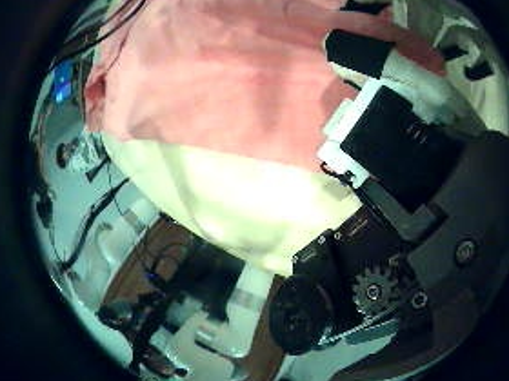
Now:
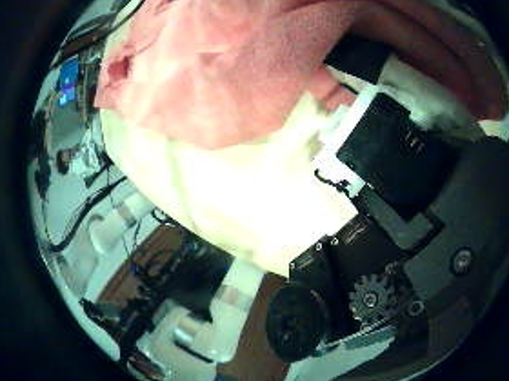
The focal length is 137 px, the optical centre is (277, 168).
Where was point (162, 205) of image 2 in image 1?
[168, 210]
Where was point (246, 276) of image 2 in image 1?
[257, 278]
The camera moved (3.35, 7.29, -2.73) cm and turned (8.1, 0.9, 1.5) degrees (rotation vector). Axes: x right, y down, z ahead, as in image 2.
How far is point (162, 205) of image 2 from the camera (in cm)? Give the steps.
Same point in image 1: (168, 210)
Lens distortion: too large to triangulate
Depth by eye ≈ 32.4 cm
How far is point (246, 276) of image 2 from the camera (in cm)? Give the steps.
Same point in image 1: (257, 278)
Lens distortion: too large to triangulate
Depth by eye ≈ 28.5 cm
